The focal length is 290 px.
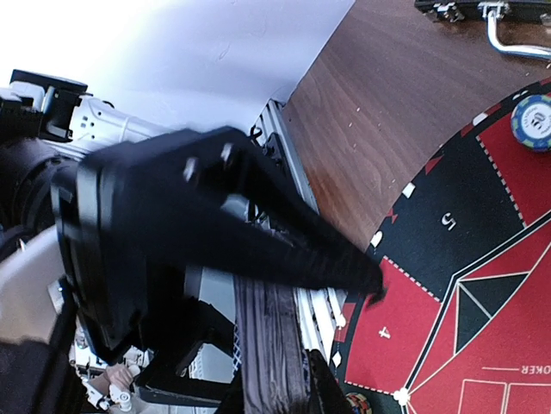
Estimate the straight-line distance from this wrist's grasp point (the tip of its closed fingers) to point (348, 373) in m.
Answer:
0.212

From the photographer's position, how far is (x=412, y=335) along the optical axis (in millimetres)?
212

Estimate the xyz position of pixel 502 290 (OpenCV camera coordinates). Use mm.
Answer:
(156, 60, 158)

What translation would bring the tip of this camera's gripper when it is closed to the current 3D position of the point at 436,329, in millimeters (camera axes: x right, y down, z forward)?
(123, 44, 103)

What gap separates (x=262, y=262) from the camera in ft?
0.248

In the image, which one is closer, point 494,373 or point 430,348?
point 494,373

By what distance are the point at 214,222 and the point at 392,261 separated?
0.223 meters

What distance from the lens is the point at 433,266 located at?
215 mm

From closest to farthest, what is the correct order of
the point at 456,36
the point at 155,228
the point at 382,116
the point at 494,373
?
1. the point at 155,228
2. the point at 494,373
3. the point at 456,36
4. the point at 382,116

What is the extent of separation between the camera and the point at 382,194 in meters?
0.287

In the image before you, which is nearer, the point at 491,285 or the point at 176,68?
the point at 491,285

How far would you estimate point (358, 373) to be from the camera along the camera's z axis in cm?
24.5

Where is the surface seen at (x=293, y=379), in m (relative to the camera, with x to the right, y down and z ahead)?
(0.004, 0.047, 0.069)

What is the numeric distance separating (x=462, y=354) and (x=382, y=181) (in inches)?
7.29

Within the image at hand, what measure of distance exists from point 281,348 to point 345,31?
0.481 meters

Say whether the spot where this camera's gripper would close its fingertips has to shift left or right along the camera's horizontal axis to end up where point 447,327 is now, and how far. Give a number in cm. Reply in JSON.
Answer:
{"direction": "right", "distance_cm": 12.8}

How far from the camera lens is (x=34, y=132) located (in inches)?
5.55

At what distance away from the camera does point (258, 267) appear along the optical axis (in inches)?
2.96

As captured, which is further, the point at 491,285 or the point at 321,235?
the point at 491,285

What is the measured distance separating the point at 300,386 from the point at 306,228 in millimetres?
52

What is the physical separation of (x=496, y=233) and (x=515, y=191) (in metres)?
0.034

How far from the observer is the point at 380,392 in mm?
217

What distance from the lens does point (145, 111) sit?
22.69 inches

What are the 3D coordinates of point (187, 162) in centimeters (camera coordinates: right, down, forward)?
(-2.7, -1.2, 8.3)

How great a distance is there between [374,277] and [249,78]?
1.845 feet

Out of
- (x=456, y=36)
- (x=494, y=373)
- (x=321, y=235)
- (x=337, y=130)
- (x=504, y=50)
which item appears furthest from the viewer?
(x=337, y=130)

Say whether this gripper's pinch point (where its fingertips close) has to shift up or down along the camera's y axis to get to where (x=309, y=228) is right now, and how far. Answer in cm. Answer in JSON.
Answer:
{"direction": "up", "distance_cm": 4.6}
